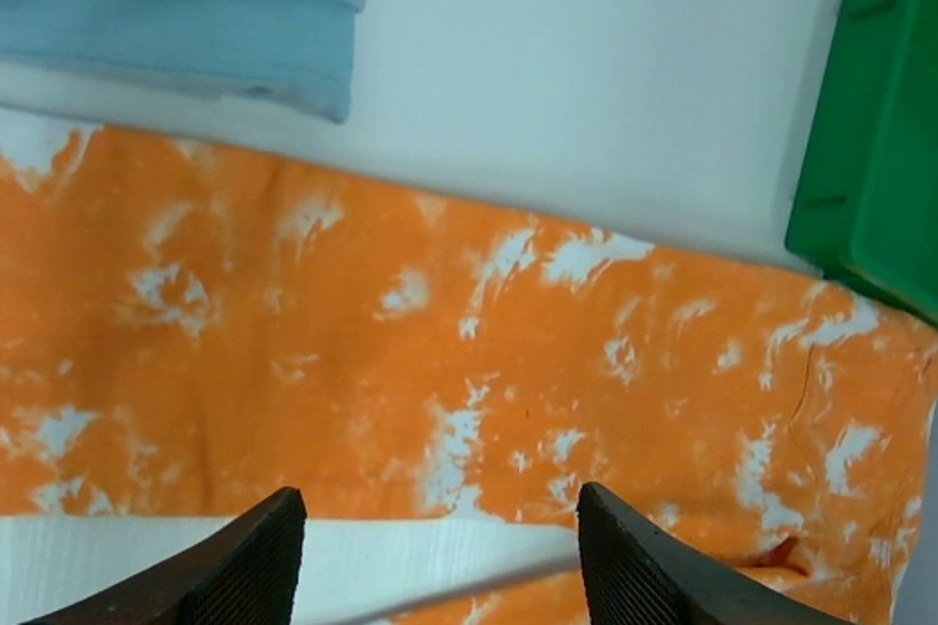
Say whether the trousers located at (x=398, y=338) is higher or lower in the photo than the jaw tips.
higher
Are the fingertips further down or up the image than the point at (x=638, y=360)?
down
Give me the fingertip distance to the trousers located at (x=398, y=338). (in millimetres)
~227 mm
